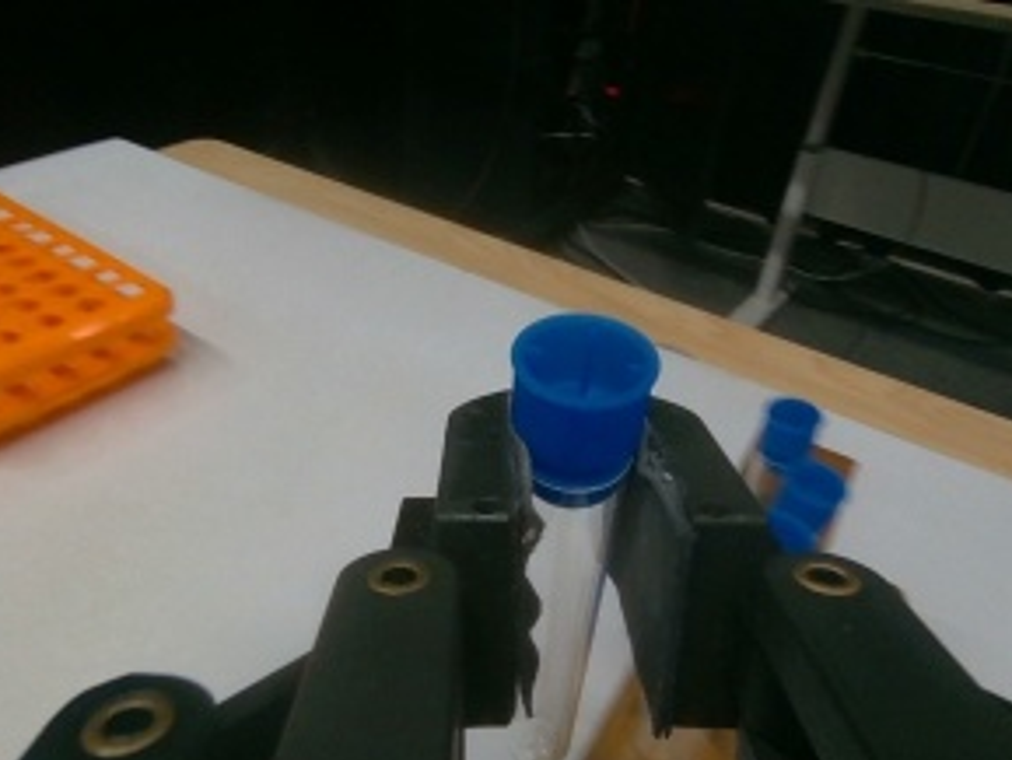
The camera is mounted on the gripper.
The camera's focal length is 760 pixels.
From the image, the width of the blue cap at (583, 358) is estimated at 1.4 cm.
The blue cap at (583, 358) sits 8.3 cm from the camera.
